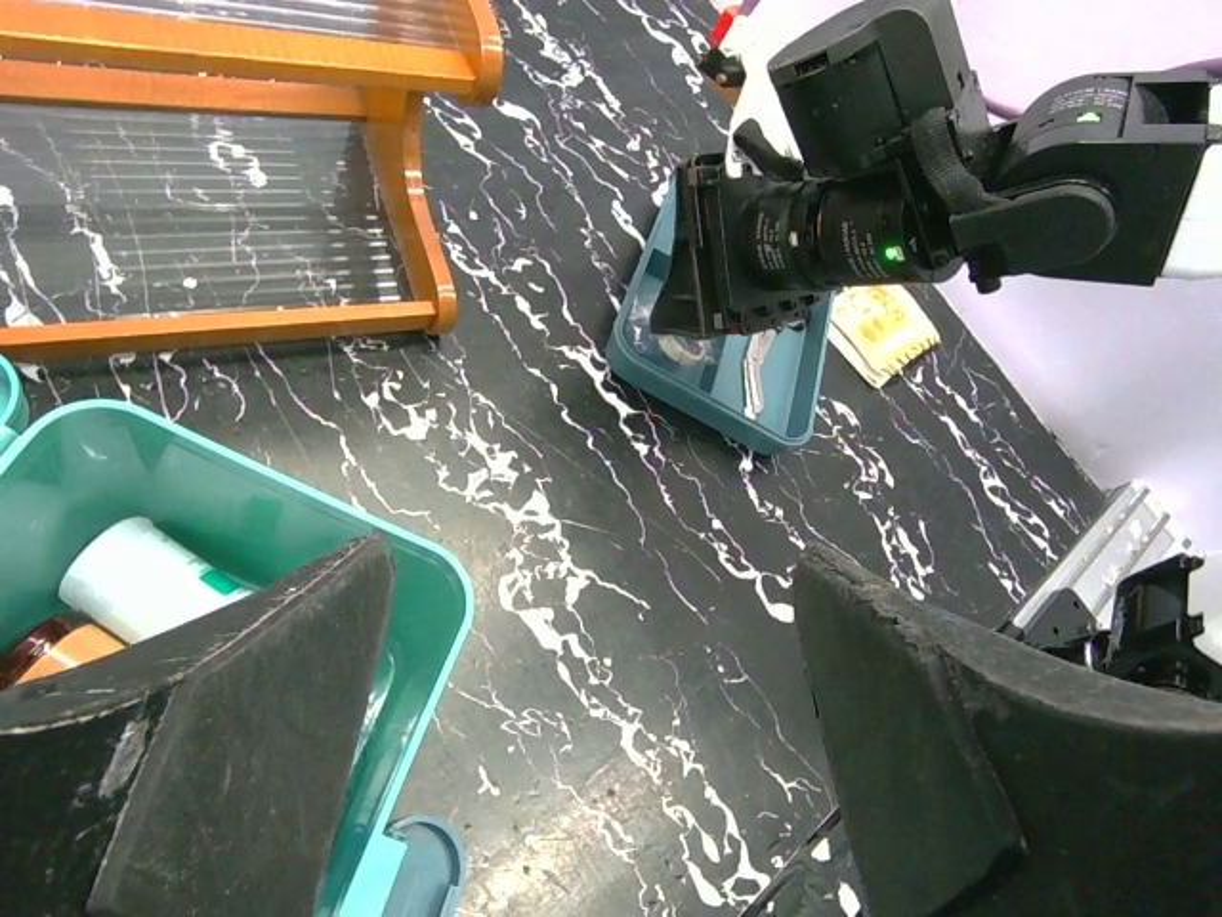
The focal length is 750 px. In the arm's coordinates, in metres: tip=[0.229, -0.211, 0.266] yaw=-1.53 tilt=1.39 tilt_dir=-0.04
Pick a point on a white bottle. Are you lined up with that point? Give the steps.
White bottle: at (134, 581)
Going straight down, the gripper lands at: (437, 683)
Gap right in the image ≈ -0.109 m
Gap up in the image ≈ 0.044 m
Image right, in the arm's axes = (cos(yaw), sin(yaw)) = (cos(-1.53), sin(-1.53)) = (0.041, -0.999)
Image up, in the arm's axes = (-sin(yaw), cos(yaw)) = (0.999, 0.041)
Move = gap right × image right + gap up × image up = -0.109 × (0.041, -0.999) + 0.044 × (0.999, 0.041) = (0.039, 0.111) m
Target = tip + move = (0.229, -0.211) + (0.039, 0.111) = (0.268, -0.100) m
Distance to move = √(0.039² + 0.111²) = 0.118 m
Lined up (within 0.02 m)? 0.118 ≥ 0.02, so no
